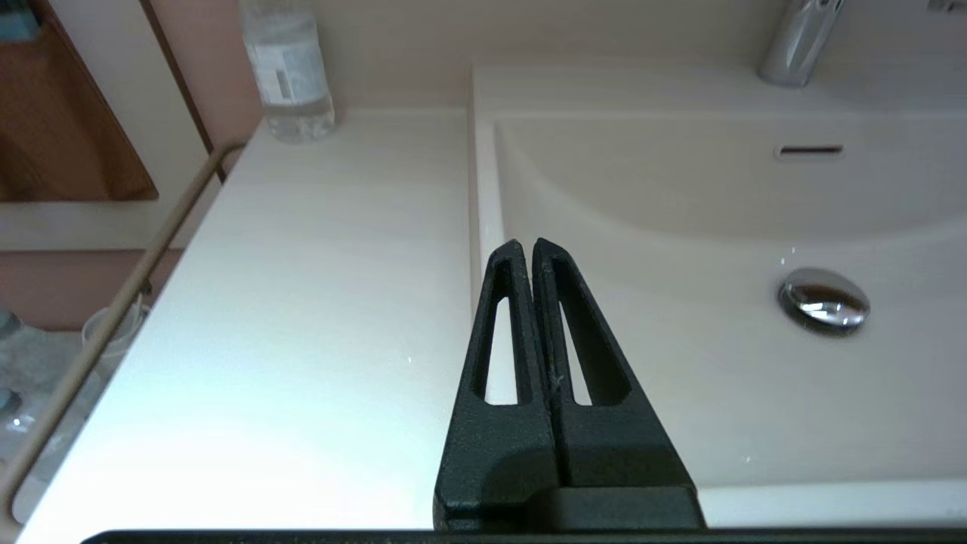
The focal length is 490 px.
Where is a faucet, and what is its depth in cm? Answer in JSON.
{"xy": [807, 21], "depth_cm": 43.7}
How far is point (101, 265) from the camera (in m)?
0.78
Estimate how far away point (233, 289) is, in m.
0.36
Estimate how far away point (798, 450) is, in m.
0.34
